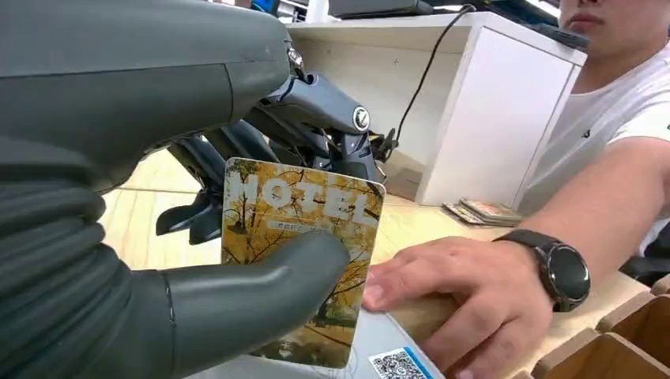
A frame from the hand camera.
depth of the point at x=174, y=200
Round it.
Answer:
roughly 0.32 m
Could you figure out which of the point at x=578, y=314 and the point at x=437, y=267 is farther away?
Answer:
the point at x=578, y=314
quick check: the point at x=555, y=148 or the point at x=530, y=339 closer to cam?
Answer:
the point at x=530, y=339
